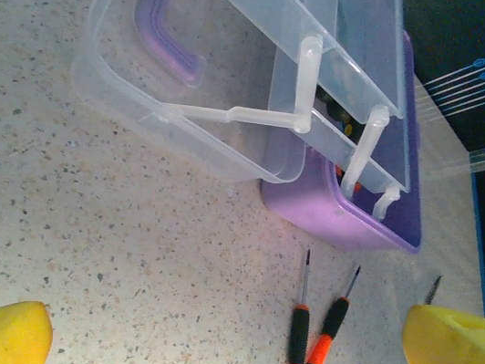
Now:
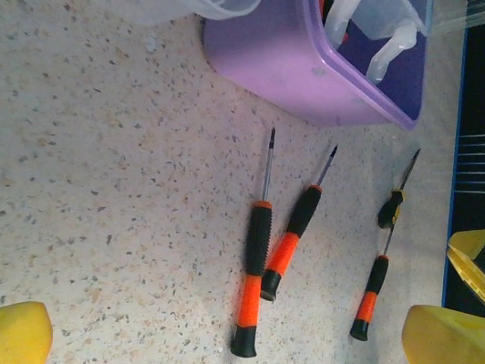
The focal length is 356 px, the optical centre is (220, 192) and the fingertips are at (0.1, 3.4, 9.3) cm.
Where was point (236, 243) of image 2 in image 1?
[282, 337]
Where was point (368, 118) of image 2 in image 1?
[380, 244]
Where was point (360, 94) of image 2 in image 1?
[369, 227]
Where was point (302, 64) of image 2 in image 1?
[326, 208]
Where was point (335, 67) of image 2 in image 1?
[349, 210]
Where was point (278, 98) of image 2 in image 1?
[311, 228]
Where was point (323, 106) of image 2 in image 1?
[345, 235]
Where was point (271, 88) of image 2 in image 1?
[306, 222]
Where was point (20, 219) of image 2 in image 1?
[152, 296]
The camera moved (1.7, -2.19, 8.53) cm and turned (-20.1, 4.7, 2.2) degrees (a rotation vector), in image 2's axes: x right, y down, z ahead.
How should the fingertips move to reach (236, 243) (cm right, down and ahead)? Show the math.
Match in image 1: (282, 337)
Lens distortion: small
Corrected for the turn = (282, 337) rotated by (20.1, -4.7, -2.2) degrees = (251, 202)
Disparity in y = 202 - 243 = -41 px
Pixels from centre = 202 - 192 = 10 px
Depth = (focal length * move down - pixels from centre * move ahead) / disparity = (356 * (-2.19) - 10 * 8.53) / (-41) = (-779.64 - 85.3) / (-41) = -864.94 / (-41) = 21.1 cm
Right of the camera = (x - centre x) * depth / focal length = (236 - 220) * 21.1 / 356 = 0.9 cm
Down from the camera = (y - centre y) * depth / focal length = (243 - 192) * 21.1 / 356 = 3.0 cm
Offset = (right, down, depth) - fingertips = (0.9, 3.0, 21.1) - (0.1, 3.4, 9.3) = (0.8, -0.4, 11.8) cm
Between the fingers? no
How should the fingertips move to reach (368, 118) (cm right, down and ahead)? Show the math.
Match in image 1: (380, 244)
Lens distortion: small
Corrected for the turn = (380, 244) rotated by (20.1, -4.7, -2.2) degrees = (347, 112)
Disparity in x = 347 - 368 = -21 px
Pixels from centre = 347 - 220 = 127 px
Depth = (focal length * move right - pixels from centre * move ahead) / disparity = (356 * 1.7 - 127 * 8.53) / (-21) = (605.2 - 1083.31) / (-21) = -478.11 / (-21) = 22.8 cm
Right of the camera = (x - centre x) * depth / focal length = (368 - 220) * 22.8 / 356 = 9.5 cm
Down from the camera = (y - centre y) * depth / focal length = (118 - 192) * 22.8 / 356 = -4.7 cm
Offset = (right, down, depth) - fingertips = (9.5, -4.7, 22.8) - (0.1, 3.4, 9.3) = (9.4, -8.1, 13.5) cm
Between the fingers? no
